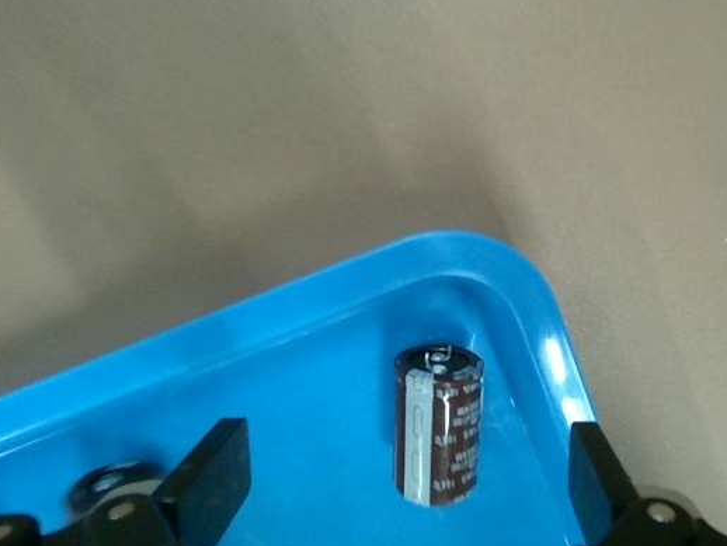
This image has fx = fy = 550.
the capacitor at (437, 378) breadth	0.03 meters
the capacitor at (437, 378) end-to-end length	0.05 meters
